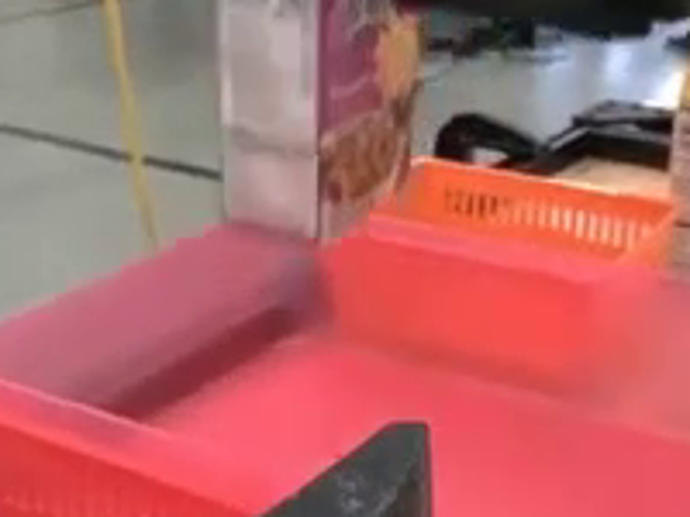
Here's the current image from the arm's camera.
<question>How far off is point (664, 508) from point (419, 332)? Answer in meters. Tell me briefly.</question>
<answer>From point (419, 332) to point (664, 508) it is 0.143 meters.</answer>
<question>Compute the depth of point (105, 198) in camera coordinates. Answer in meters. Tell me briefly.</question>
<answer>From the lens, point (105, 198) is about 3.134 meters away.</answer>
<question>I want to know how far point (664, 508) is from the camera. Answer in meters. Tell me briefly.</question>
<answer>The camera is separated from point (664, 508) by 0.388 meters.</answer>
